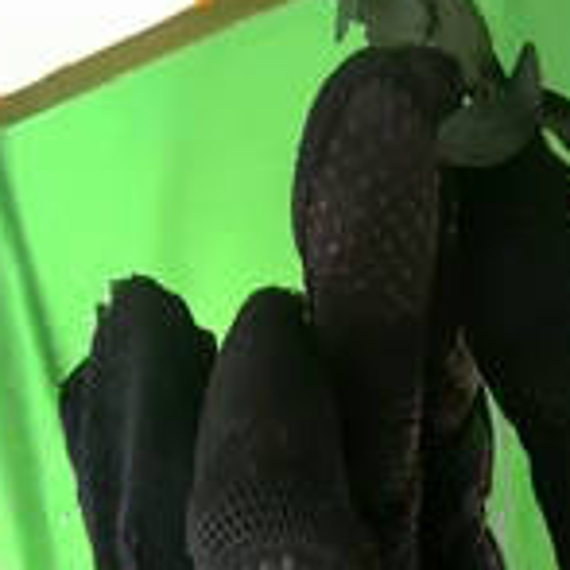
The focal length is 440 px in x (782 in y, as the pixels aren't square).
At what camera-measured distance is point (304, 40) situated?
1178mm

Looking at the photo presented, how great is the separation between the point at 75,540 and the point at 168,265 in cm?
52.0

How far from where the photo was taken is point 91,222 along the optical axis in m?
1.191

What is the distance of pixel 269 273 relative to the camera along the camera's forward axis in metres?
1.187

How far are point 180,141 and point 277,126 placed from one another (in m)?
0.251

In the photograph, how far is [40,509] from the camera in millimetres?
1251

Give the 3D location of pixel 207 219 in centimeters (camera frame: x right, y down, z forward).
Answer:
(-20.0, -9.6, 117.9)

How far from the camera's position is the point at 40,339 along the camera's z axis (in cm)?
122.7

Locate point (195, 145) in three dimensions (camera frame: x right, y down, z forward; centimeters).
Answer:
(-22.8, -20.2, 117.0)

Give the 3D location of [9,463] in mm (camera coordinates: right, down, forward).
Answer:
(-745, 275, 1238)

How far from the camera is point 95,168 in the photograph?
3.863 ft

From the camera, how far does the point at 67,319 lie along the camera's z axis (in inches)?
47.84

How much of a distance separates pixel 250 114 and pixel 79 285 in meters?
0.518

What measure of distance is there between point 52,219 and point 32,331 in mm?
184

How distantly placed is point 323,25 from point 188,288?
1.753 ft

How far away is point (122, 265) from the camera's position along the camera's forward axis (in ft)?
3.921

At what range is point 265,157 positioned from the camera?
118.0 cm
